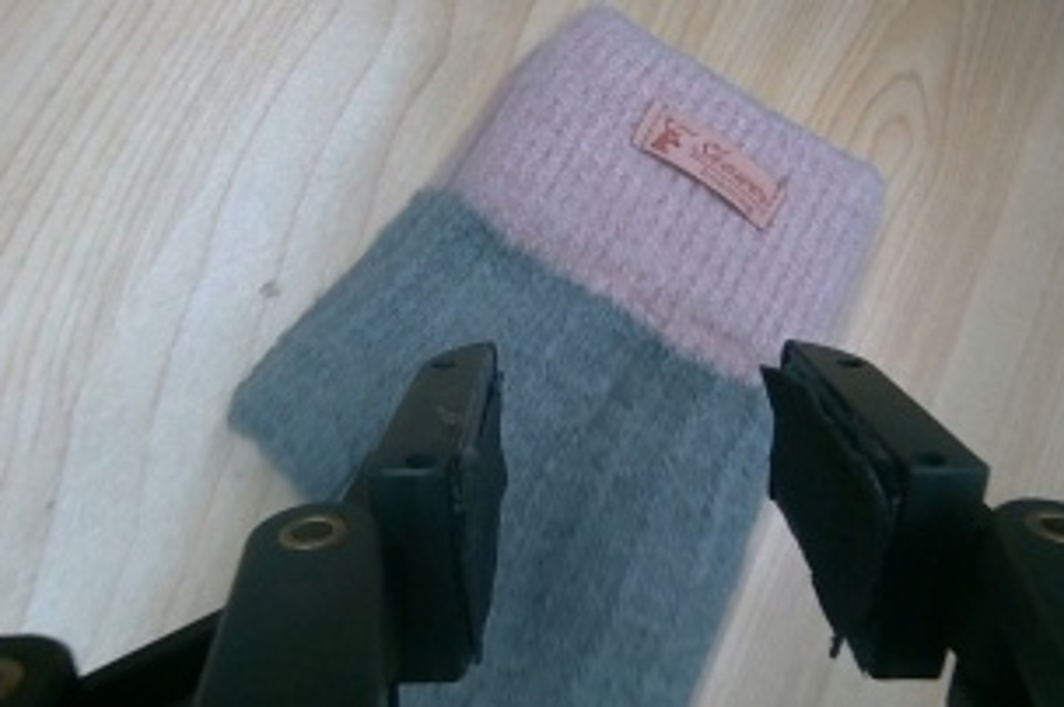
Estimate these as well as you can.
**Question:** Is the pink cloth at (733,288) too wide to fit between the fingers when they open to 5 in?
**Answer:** no

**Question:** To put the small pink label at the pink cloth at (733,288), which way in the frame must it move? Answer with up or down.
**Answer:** down

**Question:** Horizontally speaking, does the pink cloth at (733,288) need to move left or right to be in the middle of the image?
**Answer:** left

